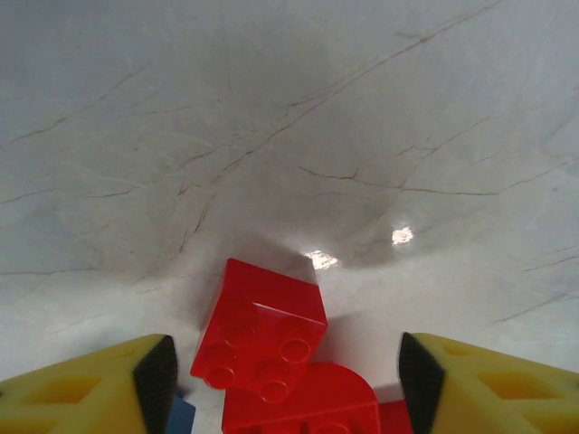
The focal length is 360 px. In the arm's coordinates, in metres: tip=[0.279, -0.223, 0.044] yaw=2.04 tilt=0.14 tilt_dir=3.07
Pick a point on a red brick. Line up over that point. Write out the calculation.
Red brick: at (262, 330)
Where the gripper would land: (285, 337)
Error right in the image: about -0.007 m
Error up in the image: about 0.002 m
Image right, in the arm's axes = (cos(yaw), sin(yaw)) = (cos(2.04), sin(2.04)) = (-0.452, 0.892)
Image up, in the arm's axes = (-sin(yaw), cos(yaw)) = (-0.892, -0.452)
Move = error right * image right + error up * image up = -0.007 * (-0.452, 0.892) + 0.002 * (-0.892, -0.452) = (0.001, -0.007) m
Goal = tip + move = (0.279, -0.223) + (0.001, -0.007) = (0.280, -0.230) m
Distance to move = sqrt(0.001^2 + (-0.007)^2) = 0.007 m
Lined up already (within 0.02 m)? 0.007 < 0.02, so yes
